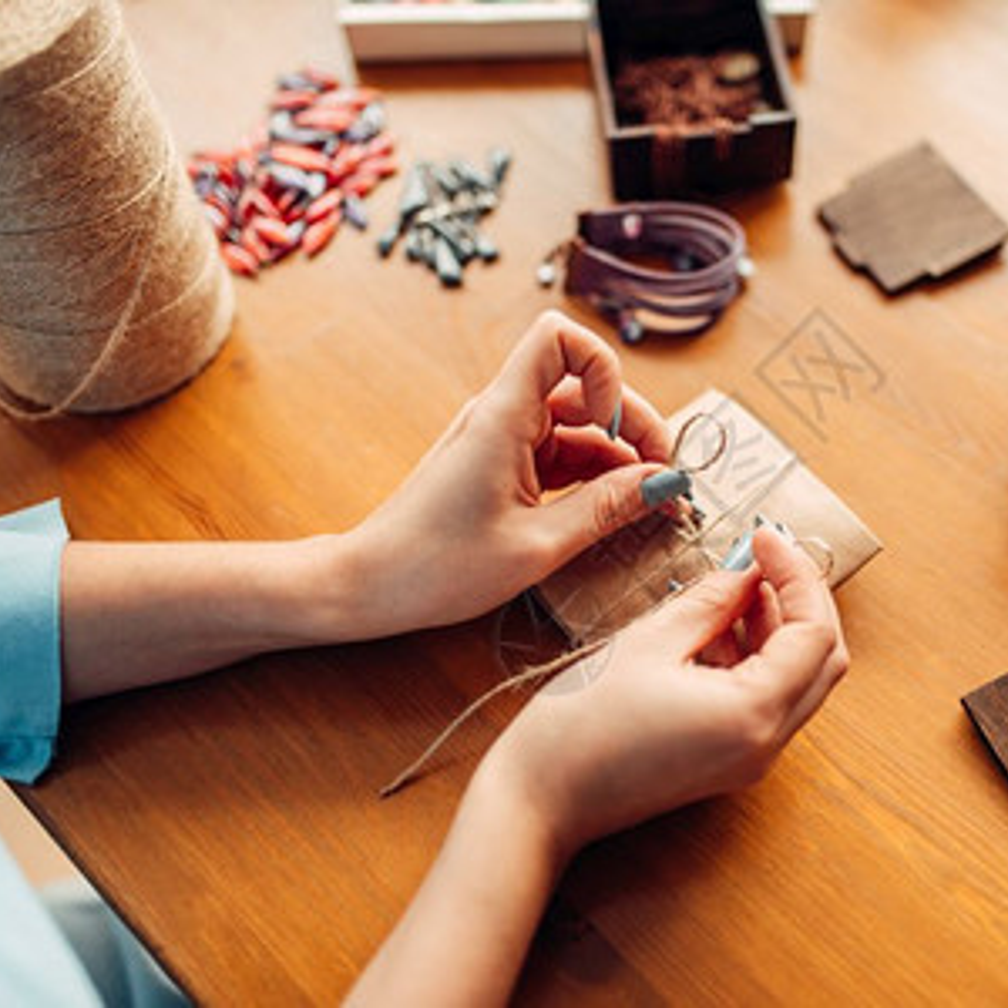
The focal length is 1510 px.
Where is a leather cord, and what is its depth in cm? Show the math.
Location: (646, 283)
Endpoints: (542, 267), (750, 267)
Span in the image = 750 - 542 = 208 px
Real span ~ 9.2 cm
Distance = focal length * real span / span in the image = 1510 * 9.2 / 208 = 66.8 cm
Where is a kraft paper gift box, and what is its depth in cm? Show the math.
Location: (727, 519)
Endpoints: (546, 606), (811, 472)
Span in the image = sqrt((811 - 546)**2 + (606 - 472)**2) = 297 px
Real span ~ 11.6 cm
Distance = focal length * real span / span in the image = 1510 * 11.6 / 297 = 59.0 cm
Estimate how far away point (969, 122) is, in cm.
72.6
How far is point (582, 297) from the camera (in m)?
0.675
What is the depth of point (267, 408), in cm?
64.6
